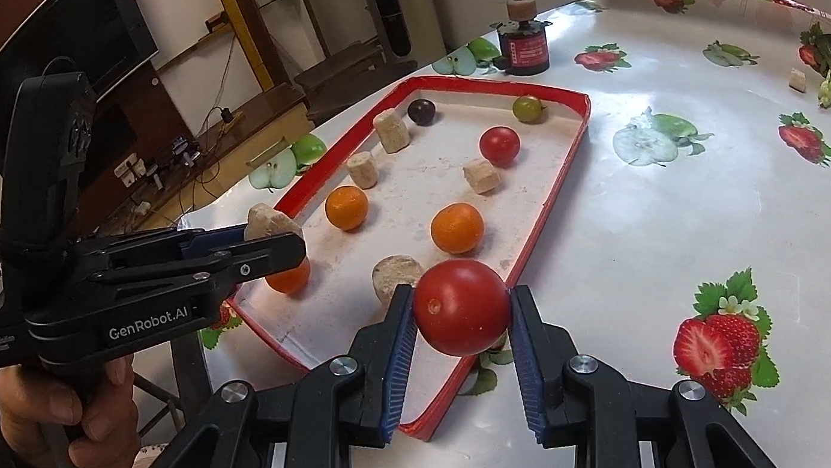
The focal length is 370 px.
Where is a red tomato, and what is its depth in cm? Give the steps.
Pixel: (461, 300)
Edges: (413, 307), (509, 307)
Size in the image = 509 - 413 = 96 px
Actual size: about 2.9 cm
Depth = focal length * actual size / size in the image = 370 * 2.9 / 96 = 11.2 cm
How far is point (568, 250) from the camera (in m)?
0.236
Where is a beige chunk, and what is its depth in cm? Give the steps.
Pixel: (391, 130)
Edges: (382, 112), (400, 149)
Size in the image = sqrt((400 - 382)^2 + (149 - 112)^2) = 41 px
Actual size: about 3.9 cm
Depth = focal length * actual size / size in the image = 370 * 3.9 / 41 = 35.2 cm
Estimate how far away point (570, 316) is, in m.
0.203
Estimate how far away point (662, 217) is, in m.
0.235
